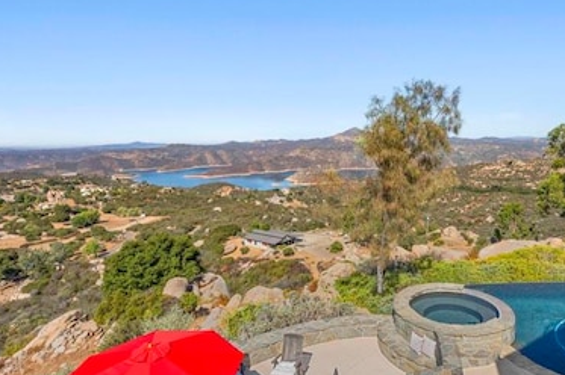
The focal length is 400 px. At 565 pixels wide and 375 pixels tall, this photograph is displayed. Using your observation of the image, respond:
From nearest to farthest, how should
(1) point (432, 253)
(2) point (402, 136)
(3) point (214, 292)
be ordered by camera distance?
(2) point (402, 136), (1) point (432, 253), (3) point (214, 292)

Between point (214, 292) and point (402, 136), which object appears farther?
point (214, 292)

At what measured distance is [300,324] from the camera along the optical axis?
965cm

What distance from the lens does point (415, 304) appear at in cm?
966

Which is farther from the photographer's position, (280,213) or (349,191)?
(280,213)

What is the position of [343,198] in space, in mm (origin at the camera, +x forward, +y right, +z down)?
(12820, 2061, 384)

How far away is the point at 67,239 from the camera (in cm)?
4929

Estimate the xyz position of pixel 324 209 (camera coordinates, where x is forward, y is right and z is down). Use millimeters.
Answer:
(13031, 1491, 731)

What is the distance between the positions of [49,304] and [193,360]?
94.2 ft

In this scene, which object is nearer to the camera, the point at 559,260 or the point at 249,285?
the point at 559,260

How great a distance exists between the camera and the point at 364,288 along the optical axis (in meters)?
14.0

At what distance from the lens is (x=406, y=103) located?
36.6 feet

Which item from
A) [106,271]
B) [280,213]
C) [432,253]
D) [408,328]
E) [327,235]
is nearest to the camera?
[408,328]

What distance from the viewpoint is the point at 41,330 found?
749 inches

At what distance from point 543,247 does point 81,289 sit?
30.6 m

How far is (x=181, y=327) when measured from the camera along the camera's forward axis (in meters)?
11.9

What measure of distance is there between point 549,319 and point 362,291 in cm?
587

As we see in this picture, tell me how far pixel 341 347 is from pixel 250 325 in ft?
8.24

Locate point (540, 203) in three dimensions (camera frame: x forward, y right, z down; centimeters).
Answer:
(1727, 1241, 83)

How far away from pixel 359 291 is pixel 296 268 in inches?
456

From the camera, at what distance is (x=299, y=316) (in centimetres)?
1024

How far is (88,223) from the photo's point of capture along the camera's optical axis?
56246 millimetres

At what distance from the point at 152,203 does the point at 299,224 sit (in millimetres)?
31677
